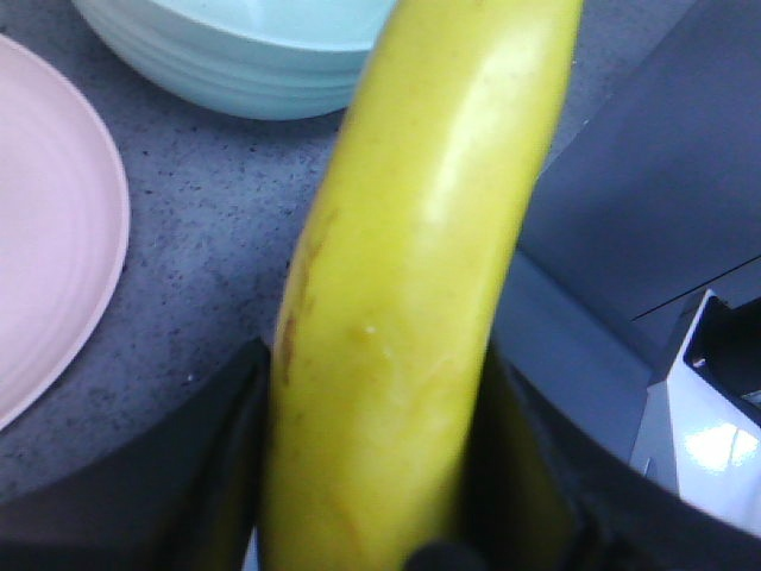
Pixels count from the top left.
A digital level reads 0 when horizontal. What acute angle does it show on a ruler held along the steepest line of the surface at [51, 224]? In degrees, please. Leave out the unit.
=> 15
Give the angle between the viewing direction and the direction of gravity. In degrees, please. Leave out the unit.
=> 31
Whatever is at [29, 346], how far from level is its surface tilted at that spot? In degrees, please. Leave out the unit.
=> 33
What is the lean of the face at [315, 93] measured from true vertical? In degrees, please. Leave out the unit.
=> 17
